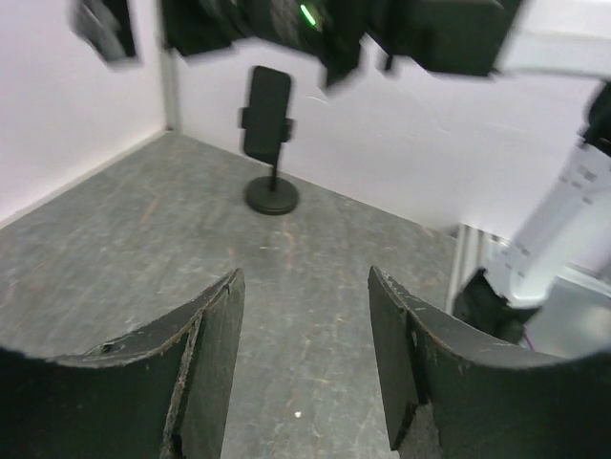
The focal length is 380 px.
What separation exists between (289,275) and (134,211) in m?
0.309

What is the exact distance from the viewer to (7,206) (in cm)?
62.3

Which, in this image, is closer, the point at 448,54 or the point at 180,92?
the point at 448,54

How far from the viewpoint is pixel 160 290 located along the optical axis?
56.0 centimetres

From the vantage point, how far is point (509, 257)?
44.2cm

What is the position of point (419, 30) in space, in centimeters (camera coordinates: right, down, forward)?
(5.7, -10.5, 19.4)

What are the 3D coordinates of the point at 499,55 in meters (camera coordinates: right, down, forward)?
(0.111, -0.102, 0.217)

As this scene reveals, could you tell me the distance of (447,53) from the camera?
0.670ft

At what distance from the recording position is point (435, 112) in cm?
69.0

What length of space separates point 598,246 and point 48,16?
3.418ft

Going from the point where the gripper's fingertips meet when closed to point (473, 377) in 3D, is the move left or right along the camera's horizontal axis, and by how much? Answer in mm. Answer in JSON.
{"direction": "right", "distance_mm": 26}

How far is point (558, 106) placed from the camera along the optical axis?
0.612m

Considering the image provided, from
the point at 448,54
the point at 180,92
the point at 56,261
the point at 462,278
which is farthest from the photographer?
the point at 180,92

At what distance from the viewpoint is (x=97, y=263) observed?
0.578 metres

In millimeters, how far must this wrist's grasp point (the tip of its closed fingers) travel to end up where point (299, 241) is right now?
538

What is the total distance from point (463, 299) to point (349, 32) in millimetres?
434

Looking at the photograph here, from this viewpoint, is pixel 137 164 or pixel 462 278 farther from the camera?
pixel 137 164

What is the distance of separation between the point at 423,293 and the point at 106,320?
485mm

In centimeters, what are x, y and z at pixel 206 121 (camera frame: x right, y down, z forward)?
(-25.6, -26.6, 91.4)

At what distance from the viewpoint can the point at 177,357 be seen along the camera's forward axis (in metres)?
0.075

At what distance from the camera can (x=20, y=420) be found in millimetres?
40

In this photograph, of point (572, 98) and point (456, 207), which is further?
point (456, 207)

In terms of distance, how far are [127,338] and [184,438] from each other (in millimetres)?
25

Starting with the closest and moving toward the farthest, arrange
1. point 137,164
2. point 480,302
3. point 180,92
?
point 480,302 → point 137,164 → point 180,92

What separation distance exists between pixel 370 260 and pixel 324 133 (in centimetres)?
30.1

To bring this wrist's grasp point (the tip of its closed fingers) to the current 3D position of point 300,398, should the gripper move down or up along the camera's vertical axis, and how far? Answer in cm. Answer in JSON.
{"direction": "down", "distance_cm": 19.5}

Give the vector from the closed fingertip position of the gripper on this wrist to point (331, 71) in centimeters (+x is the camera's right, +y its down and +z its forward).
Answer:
(1.4, -11.3, 7.2)
